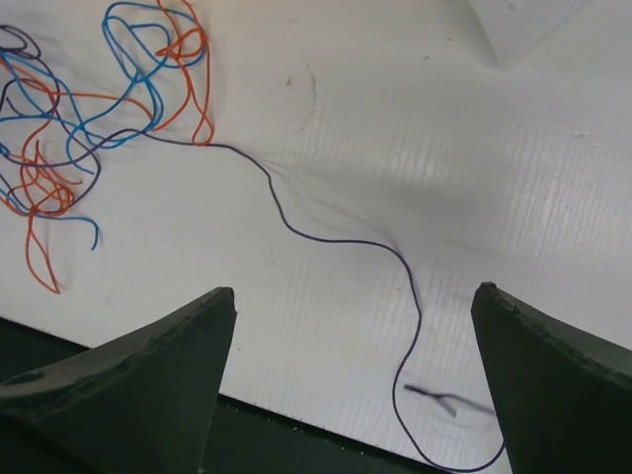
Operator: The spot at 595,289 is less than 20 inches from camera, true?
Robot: yes
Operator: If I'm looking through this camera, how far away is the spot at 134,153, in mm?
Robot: 322 millimetres
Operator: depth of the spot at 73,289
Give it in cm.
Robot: 36.3 centimetres
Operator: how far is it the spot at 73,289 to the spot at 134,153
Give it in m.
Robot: 0.129 metres
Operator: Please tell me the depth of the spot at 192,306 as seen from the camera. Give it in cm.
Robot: 12.5 centimetres
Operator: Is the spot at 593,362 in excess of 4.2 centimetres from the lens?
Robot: yes
